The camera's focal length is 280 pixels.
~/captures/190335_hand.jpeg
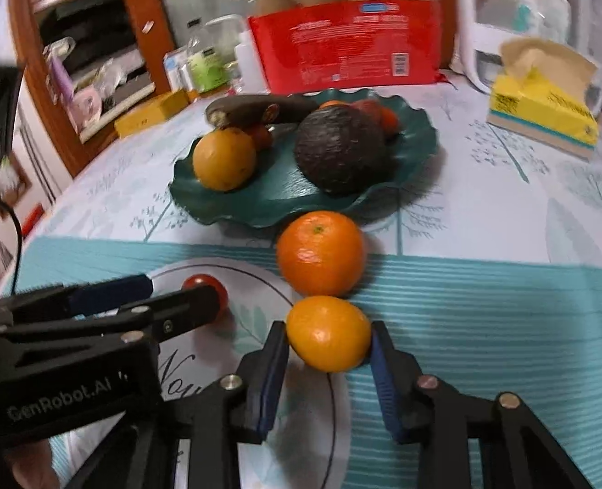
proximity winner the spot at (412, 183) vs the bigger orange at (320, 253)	the bigger orange at (320, 253)
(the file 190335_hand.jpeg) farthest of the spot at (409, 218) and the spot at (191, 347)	the spot at (409, 218)
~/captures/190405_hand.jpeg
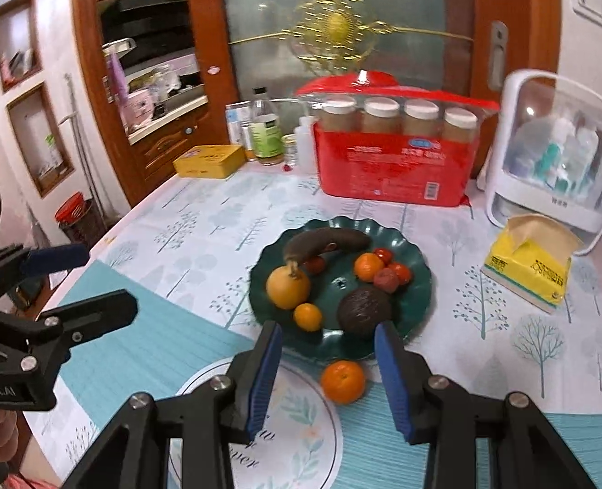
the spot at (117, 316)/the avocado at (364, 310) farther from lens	the avocado at (364, 310)
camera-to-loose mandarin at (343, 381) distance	24.7 centimetres
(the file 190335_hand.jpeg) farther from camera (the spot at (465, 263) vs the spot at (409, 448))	the spot at (465, 263)
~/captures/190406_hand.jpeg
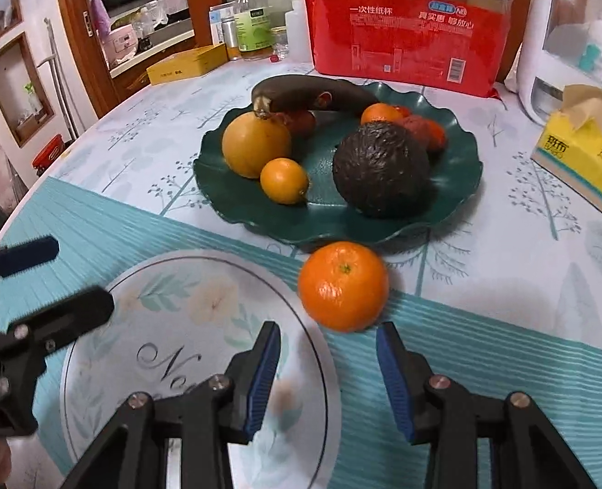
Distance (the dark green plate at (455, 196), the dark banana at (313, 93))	15.0 centimetres
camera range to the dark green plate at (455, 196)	16.6 centimetres
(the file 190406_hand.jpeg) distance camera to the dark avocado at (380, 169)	14.7 centimetres
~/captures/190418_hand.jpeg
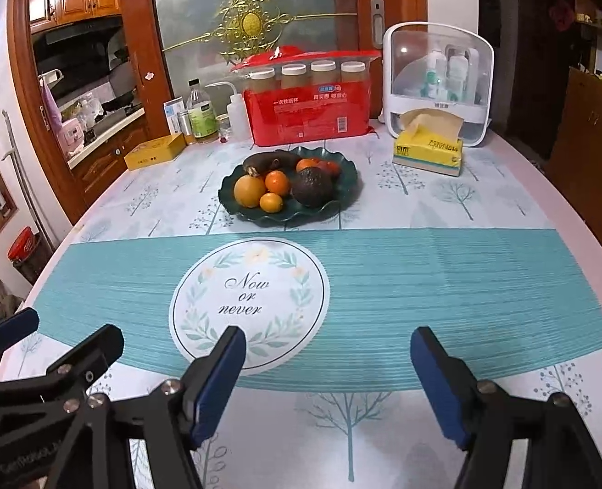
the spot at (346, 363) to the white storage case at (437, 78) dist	66.3 centimetres
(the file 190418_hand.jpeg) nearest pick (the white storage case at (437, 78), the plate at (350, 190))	the plate
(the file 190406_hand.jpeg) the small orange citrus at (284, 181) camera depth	18.2 centimetres
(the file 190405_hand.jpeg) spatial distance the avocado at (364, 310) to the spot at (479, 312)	17.4 centimetres
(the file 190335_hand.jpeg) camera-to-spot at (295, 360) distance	12.6 centimetres
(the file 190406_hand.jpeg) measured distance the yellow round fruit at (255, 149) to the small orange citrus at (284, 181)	3.7 centimetres
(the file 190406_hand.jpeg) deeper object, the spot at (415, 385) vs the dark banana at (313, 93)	the dark banana at (313, 93)
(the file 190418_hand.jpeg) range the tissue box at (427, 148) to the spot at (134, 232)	57.7 centimetres
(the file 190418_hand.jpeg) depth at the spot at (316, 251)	36.9 centimetres
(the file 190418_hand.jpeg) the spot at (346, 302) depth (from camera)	30.4 centimetres
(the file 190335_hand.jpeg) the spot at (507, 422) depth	4.7 centimetres
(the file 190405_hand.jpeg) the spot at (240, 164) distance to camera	70.3 centimetres
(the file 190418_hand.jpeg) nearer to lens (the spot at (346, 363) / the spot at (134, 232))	the spot at (346, 363)
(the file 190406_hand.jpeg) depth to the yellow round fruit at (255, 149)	19.4 centimetres
